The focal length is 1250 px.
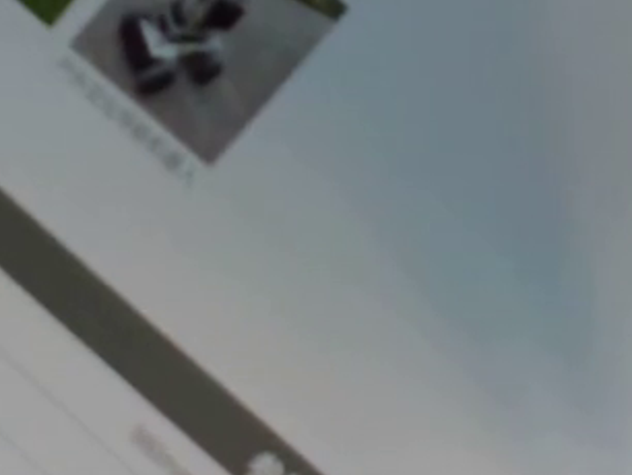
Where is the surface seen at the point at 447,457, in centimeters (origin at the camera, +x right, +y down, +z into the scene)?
(1.6, 2.7, 15.5)

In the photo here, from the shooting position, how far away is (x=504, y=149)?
0.158 m

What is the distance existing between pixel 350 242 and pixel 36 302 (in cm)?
4.2

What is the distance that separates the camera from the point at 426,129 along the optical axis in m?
0.160

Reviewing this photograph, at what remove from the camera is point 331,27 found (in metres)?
0.162

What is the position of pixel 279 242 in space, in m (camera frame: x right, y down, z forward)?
(-0.005, 0.001, 0.160)

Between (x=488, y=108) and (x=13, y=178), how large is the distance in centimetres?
6.2

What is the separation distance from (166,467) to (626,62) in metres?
0.076

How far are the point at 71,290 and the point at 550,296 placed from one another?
0.061 m

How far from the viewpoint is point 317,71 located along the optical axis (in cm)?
16.2

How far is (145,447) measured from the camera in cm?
15.9

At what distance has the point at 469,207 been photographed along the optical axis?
158 millimetres

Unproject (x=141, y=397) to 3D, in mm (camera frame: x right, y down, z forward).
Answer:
(-23, 21, 160)

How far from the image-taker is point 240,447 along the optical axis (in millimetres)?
158

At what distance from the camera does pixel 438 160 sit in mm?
159

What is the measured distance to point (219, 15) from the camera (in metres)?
0.164

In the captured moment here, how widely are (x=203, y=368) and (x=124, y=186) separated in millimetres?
26
